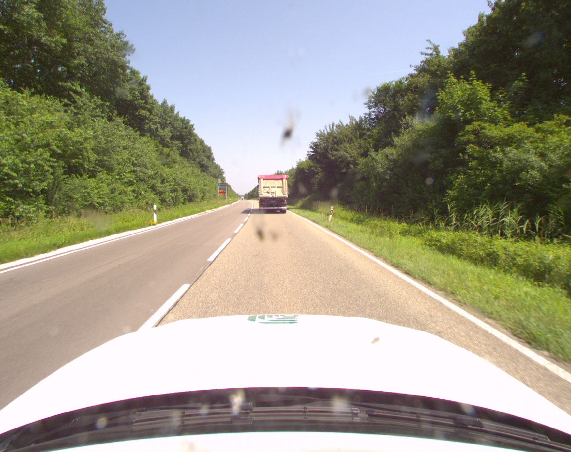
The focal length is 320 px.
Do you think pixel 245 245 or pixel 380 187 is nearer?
pixel 245 245

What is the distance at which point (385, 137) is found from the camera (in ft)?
80.2

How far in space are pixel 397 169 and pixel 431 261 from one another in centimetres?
1254

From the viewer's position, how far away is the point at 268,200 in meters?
27.4

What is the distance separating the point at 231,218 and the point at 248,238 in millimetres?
10409

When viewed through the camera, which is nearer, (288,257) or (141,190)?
(288,257)

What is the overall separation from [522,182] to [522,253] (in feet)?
13.0

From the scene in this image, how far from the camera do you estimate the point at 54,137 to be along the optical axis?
13360 millimetres

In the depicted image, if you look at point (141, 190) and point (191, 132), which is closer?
point (141, 190)

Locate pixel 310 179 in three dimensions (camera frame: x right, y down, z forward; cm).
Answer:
(373, -711, 4833)

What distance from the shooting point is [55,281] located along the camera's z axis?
18.6 feet

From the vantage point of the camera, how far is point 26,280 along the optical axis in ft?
18.7

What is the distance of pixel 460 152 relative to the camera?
14.9m

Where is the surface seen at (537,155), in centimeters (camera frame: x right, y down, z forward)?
(753, -211, 976)

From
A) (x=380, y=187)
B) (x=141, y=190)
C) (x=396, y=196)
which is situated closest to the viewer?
(x=396, y=196)

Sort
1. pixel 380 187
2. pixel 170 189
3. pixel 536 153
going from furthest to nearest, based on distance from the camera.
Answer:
1. pixel 170 189
2. pixel 380 187
3. pixel 536 153

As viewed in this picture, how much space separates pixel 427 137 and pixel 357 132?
16.6 m

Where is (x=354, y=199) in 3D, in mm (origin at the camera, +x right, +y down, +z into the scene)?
(5708, -2258, 26693)

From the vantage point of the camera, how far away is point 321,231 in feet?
45.0

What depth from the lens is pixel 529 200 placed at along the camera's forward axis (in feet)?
31.8

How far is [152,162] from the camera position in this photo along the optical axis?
1294 inches

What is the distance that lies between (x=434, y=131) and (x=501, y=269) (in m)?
11.4

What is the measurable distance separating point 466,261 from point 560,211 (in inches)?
130
